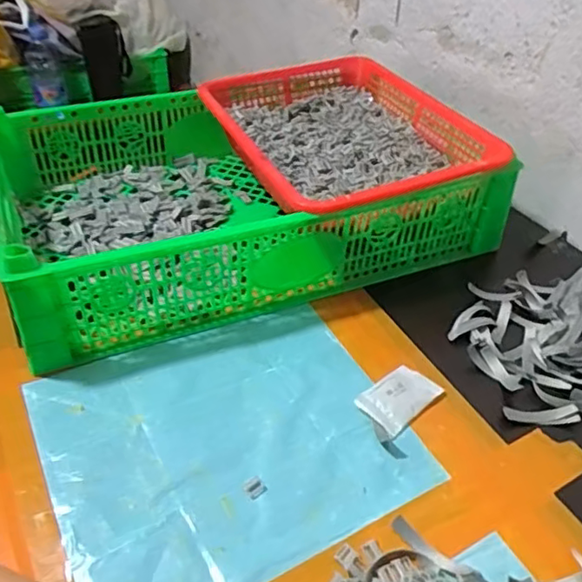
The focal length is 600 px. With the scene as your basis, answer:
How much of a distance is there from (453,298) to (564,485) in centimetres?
19.6

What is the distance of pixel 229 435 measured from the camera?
17.01 inches

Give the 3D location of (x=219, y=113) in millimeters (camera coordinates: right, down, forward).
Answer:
(-77, -190, 635)

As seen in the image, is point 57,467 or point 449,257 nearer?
point 57,467

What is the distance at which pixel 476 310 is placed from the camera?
542mm

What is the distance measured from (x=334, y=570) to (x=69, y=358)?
25.8cm

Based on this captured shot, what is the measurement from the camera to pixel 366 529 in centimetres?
38.1

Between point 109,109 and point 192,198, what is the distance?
0.132m

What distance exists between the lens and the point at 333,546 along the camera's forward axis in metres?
0.372

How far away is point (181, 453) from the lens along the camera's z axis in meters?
0.420

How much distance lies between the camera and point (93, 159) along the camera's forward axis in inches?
26.23

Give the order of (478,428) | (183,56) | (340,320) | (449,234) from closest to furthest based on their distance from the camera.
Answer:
(478,428) < (340,320) < (449,234) < (183,56)

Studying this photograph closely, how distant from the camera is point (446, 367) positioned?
50.7 cm

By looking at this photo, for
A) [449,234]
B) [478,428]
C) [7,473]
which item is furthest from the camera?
[449,234]

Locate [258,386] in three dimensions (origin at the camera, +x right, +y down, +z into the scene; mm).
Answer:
(-26, 74, 471)

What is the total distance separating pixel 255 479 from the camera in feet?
1.333

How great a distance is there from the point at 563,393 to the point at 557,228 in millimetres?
249

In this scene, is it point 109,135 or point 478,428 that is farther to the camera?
point 109,135

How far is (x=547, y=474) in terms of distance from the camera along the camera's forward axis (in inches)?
16.72

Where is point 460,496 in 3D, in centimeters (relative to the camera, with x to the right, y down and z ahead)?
(11.4, 13.8, 40.7)

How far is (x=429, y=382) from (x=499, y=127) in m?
0.368

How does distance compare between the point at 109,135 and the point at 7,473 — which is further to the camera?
the point at 109,135

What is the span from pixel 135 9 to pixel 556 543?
4.308 feet
